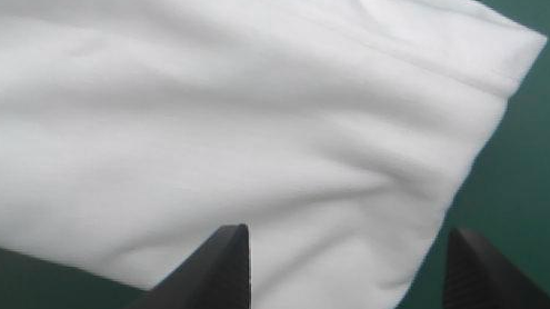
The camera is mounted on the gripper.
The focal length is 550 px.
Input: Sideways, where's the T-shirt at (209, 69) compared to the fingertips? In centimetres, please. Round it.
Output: left 5 cm
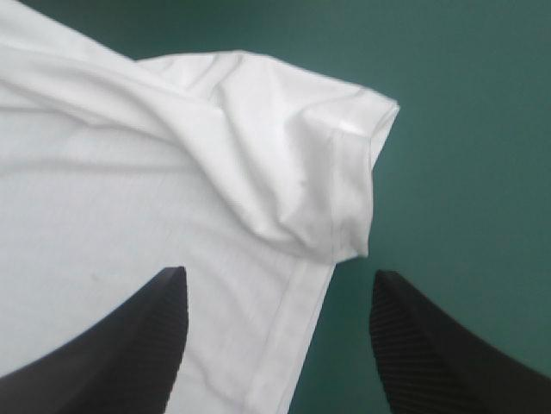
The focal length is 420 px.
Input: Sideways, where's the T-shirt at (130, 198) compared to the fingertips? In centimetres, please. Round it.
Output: left 10 cm
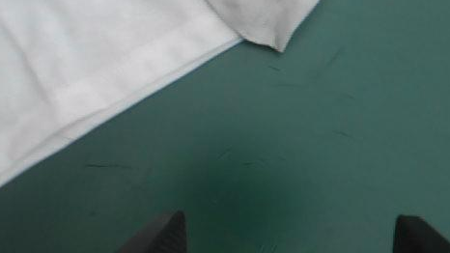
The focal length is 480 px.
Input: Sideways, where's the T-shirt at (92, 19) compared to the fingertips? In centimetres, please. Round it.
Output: left 11 cm
